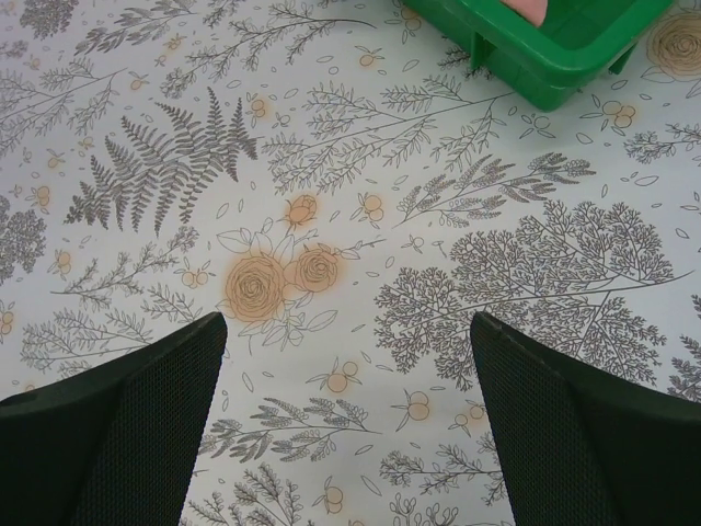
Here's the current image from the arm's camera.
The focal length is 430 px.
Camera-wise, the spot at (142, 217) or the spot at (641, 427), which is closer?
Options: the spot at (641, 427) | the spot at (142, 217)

the spot at (641, 427)

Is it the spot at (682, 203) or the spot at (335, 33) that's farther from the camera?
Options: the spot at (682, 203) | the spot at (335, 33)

the spot at (335, 33)

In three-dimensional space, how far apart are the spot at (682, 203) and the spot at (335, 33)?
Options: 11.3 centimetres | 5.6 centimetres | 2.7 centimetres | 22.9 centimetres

22.9 centimetres

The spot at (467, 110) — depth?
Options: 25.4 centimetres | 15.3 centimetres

25.4 centimetres

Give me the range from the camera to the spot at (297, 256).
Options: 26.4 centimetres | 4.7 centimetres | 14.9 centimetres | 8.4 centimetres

26.4 centimetres

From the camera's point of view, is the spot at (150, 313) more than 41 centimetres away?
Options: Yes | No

No

